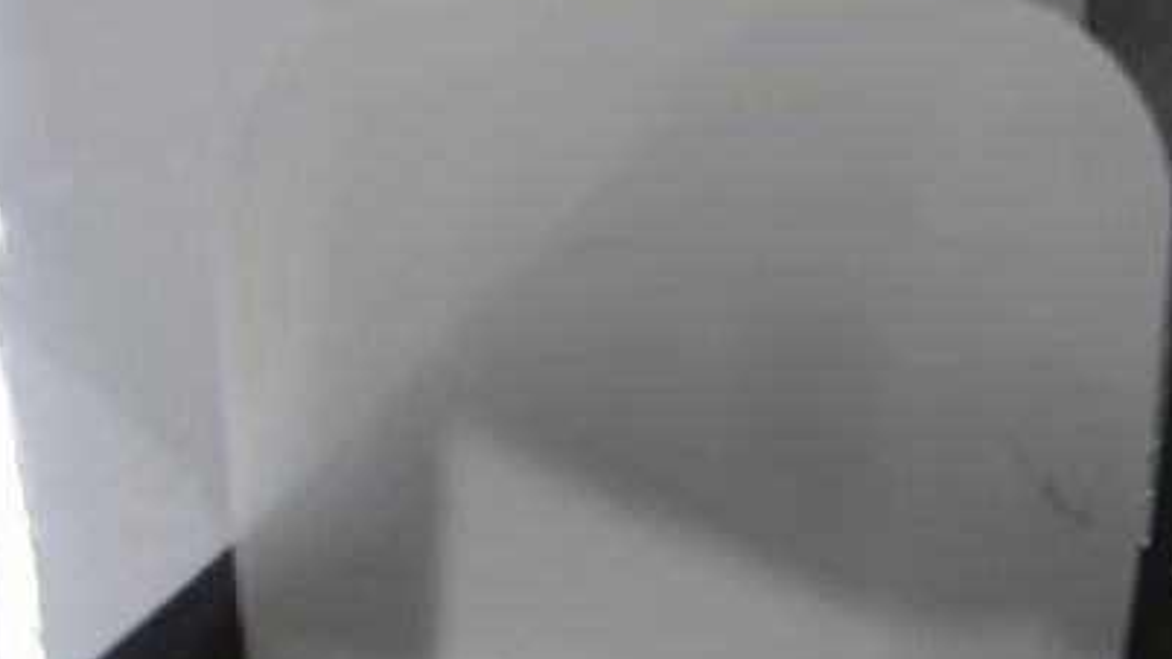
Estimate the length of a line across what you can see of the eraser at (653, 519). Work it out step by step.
Actual span ≈ 6.0 cm
Endpoints: (240, 519), (1147, 519)
Span in the image = 1147 - 240 = 907 px
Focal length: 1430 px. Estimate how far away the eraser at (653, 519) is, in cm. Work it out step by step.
Depth = focal length · actual span / span in the image = 1430 · 6.0 / 907 = 9.5 cm
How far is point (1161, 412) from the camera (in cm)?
13.0
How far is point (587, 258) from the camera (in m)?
0.091
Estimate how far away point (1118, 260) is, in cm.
9.2
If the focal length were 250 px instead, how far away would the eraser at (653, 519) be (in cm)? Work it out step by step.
Depth = focal length · actual span / span in the image = 250 · 6.0 / 907 = 1.7 cm
